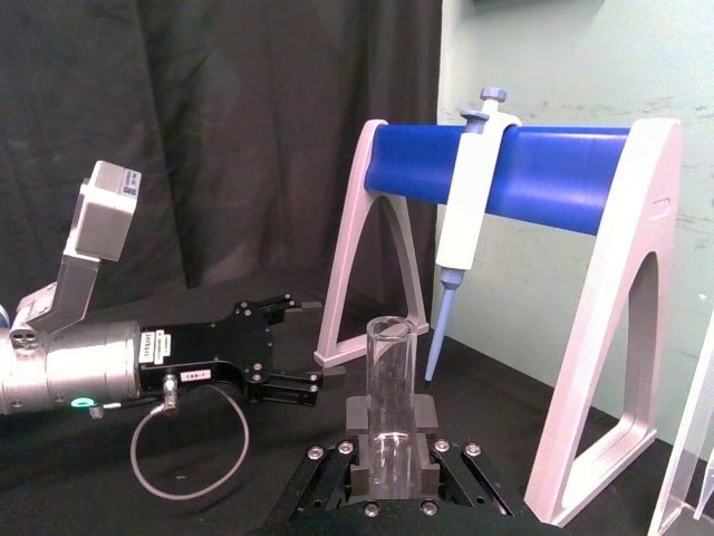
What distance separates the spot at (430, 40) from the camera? 78.6 cm
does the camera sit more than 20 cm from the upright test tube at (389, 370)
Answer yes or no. No
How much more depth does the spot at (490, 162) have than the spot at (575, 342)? 4.5 cm
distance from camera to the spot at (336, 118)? 79.2 cm
